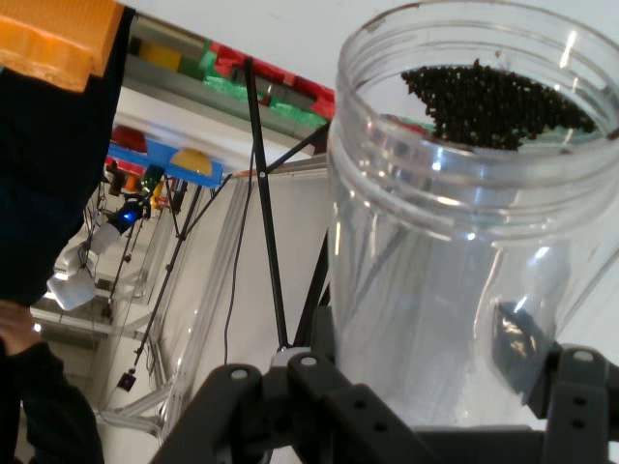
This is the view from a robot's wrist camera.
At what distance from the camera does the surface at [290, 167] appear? ~2.08 m
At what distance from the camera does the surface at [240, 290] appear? ~2.74 m
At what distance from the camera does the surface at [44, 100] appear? ~0.88 m
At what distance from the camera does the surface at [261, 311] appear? ~2.36 m
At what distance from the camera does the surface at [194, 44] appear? ~2.37 m
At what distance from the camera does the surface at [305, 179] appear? ~2.14 m
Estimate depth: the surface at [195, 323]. ~3.30 m
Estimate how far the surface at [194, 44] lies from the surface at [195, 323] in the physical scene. ~1.58 m
